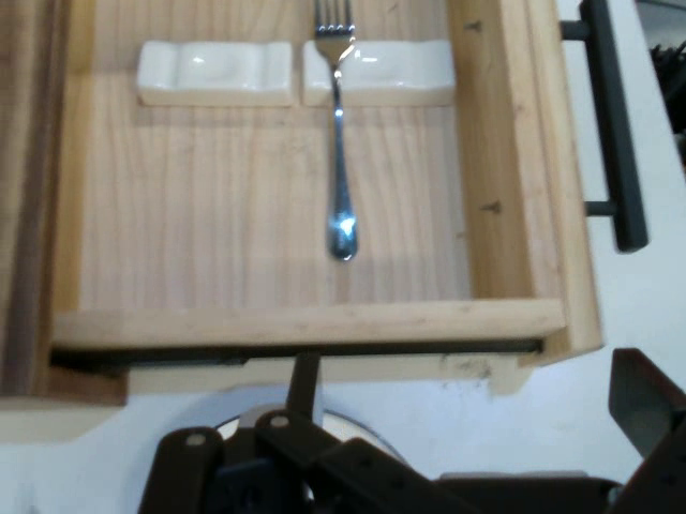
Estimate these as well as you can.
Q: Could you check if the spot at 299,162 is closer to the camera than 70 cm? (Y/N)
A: Y
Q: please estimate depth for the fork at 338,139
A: In this image, the depth of the fork at 338,139 is roughly 44.5 cm.
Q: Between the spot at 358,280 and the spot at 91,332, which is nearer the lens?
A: The spot at 91,332 and the spot at 358,280 differ in depth, and the closer of them is the spot at 91,332.
